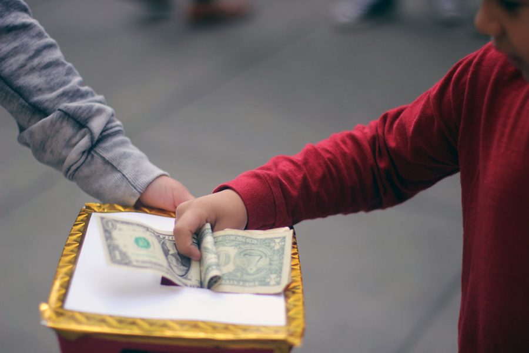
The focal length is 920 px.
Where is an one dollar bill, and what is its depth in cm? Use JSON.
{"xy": [216, 252], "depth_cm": 74.2}
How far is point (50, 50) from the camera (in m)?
0.856
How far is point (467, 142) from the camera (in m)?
0.753
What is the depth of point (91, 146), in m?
0.835
